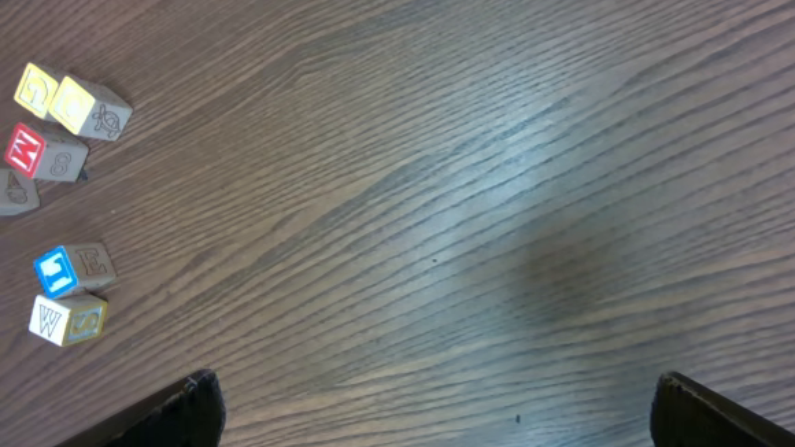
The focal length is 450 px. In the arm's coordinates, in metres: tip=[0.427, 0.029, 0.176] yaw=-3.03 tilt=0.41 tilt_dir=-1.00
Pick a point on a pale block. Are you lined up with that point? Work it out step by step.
Pale block: pixel (74, 269)
Where the gripper would land: (492, 272)
Gap right in the image ≈ -0.286 m
Gap up in the image ≈ -0.005 m
Image right, in the arm's axes = (cos(yaw), sin(yaw)) = (cos(-3.03), sin(-3.03)) = (-0.994, -0.111)
Image up, in the arm's axes = (-sin(yaw), cos(yaw)) = (0.111, -0.994)
Move = gap right * image right + gap up * image up = -0.286 * (-0.994, -0.111) + (-0.005) * (0.111, -0.994) = (0.284, 0.037) m
New position = tip + move = (0.427, 0.029) + (0.284, 0.037) = (0.711, 0.066) m
Length of the move = sqrt(0.284^2 + 0.037^2) = 0.286 m
Lined up (within 0.02 m)? 0.286 >= 0.02, so no
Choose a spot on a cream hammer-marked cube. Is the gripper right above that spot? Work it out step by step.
Cream hammer-marked cube: pixel (87, 109)
Where the gripper would land: (492, 272)
Gap right in the image ≈ -0.270 m
Gap up in the image ≈ 0.104 m
Image right, in the arm's axes = (cos(yaw), sin(yaw)) = (cos(-3.03), sin(-3.03)) = (-0.994, -0.111)
Image up, in the arm's axes = (-sin(yaw), cos(yaw)) = (0.111, -0.994)
Move = gap right * image right + gap up * image up = -0.270 * (-0.994, -0.111) + 0.104 * (0.111, -0.994) = (0.280, -0.073) m
New position = tip + move = (0.427, 0.029) + (0.280, -0.073) = (0.707, -0.044) m
Length of the move = sqrt(0.280^2 + (-0.073)^2) = 0.289 m
Lined up (within 0.02 m)? 0.289 >= 0.02, so no
